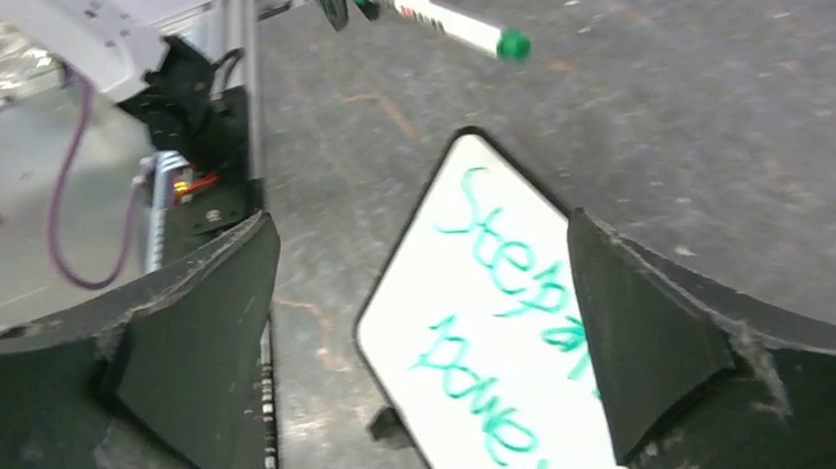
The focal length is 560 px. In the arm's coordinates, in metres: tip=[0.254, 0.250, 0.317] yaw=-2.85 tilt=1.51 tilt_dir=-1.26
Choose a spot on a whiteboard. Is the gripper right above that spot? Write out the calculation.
Whiteboard: pixel (471, 344)
Going straight down, the gripper lands at: (514, 404)
Gap right in the image ~ -0.024 m
Gap up in the image ~ 0.038 m
Image right, in the arm's axes = (cos(yaw), sin(yaw)) = (cos(-2.85), sin(-2.85)) = (-0.958, -0.287)
Image up, in the arm's axes = (-sin(yaw), cos(yaw)) = (0.287, -0.958)
Move = gap right * image right + gap up * image up = -0.024 * (-0.958, -0.287) + 0.038 * (0.287, -0.958) = (0.034, -0.030) m
New position = tip + move = (0.254, 0.250) + (0.034, -0.030) = (0.288, 0.220) m
Length of the move = sqrt(0.034**2 + (-0.030)**2) = 0.045 m
Lined up (within 0.02 m)? 0.045 >= 0.02, so no
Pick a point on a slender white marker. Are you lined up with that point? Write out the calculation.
Slender white marker: pixel (501, 42)
Going straight down, the gripper lands at: (514, 404)
Gap right in the image ~ 0.026 m (measured parallel to the ground, though from here the point appears left of the landing spot)
Gap up in the image ~ 0.074 m
Image right, in the arm's axes = (cos(yaw), sin(yaw)) = (cos(-2.85), sin(-2.85)) = (-0.958, -0.287)
Image up, in the arm's axes = (-sin(yaw), cos(yaw)) = (0.287, -0.958)
Move = gap right * image right + gap up * image up = 0.026 * (-0.958, -0.287) + 0.074 * (0.287, -0.958) = (-0.004, -0.078) m
New position = tip + move = (0.254, 0.250) + (-0.004, -0.078) = (0.250, 0.172) m
Length of the move = sqrt((-0.004)**2 + (-0.078)**2) = 0.078 m
Lined up (within 0.02 m)? 0.078 >= 0.02, so no
